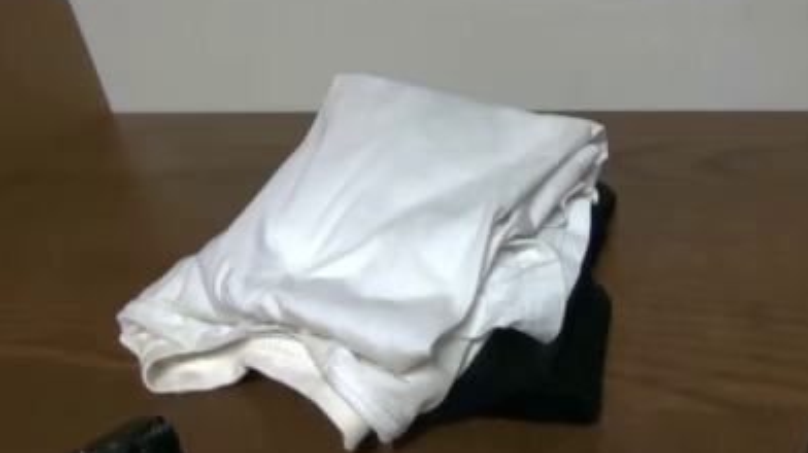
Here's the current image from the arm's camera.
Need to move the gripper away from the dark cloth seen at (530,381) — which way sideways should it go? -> left
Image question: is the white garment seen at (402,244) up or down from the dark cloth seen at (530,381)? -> up
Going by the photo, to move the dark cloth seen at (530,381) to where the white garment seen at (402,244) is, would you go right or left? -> left
